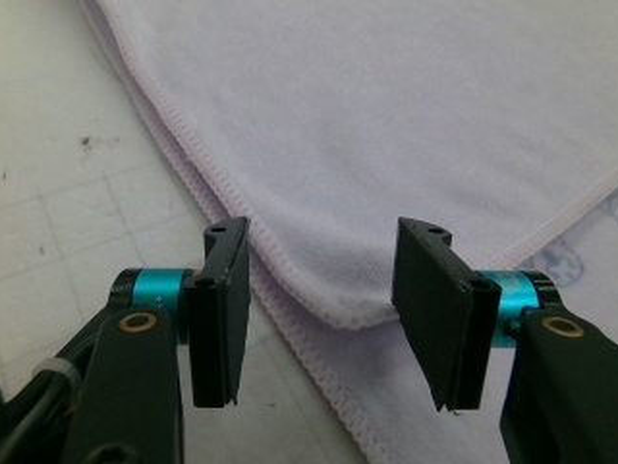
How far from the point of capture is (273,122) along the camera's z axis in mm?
164

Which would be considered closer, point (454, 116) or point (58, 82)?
point (58, 82)

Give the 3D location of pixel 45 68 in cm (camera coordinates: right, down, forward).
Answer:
(-10.2, -6.3, 15.5)

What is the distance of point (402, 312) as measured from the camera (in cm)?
9.9

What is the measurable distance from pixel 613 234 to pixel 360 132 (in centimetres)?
10.7

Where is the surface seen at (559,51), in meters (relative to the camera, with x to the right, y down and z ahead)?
(0.145, -0.105, 0.252)

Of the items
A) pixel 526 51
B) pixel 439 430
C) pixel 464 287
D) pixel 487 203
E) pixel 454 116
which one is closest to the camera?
pixel 464 287

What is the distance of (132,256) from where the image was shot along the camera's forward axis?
0.12 m

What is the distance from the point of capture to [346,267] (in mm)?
114

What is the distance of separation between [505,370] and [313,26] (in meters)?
0.18

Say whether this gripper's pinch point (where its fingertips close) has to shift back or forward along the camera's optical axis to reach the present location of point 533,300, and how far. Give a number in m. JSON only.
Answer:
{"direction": "back", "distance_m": 0.034}

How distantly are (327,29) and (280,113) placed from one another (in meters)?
0.07

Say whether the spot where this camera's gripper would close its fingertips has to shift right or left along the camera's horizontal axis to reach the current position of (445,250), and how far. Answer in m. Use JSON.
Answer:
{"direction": "right", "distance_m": 0.026}

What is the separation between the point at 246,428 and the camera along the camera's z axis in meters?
0.10

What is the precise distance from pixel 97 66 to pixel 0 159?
57 millimetres

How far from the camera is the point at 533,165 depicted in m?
0.18

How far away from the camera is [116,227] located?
124mm

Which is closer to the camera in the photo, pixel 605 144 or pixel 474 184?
pixel 474 184

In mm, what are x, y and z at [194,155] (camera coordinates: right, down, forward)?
(-40, -26, 142)

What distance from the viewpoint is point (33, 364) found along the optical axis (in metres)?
0.10

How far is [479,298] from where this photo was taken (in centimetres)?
7.3

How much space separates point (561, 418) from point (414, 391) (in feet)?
0.20

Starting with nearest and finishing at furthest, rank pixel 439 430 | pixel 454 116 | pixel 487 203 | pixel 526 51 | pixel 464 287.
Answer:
pixel 464 287
pixel 439 430
pixel 487 203
pixel 454 116
pixel 526 51

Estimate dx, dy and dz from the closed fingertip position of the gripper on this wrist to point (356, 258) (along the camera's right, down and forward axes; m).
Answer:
(0.011, 0.000, 0.003)

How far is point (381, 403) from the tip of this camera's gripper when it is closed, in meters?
0.04

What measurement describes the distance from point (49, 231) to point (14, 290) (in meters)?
0.02

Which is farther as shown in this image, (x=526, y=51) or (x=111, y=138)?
(x=526, y=51)
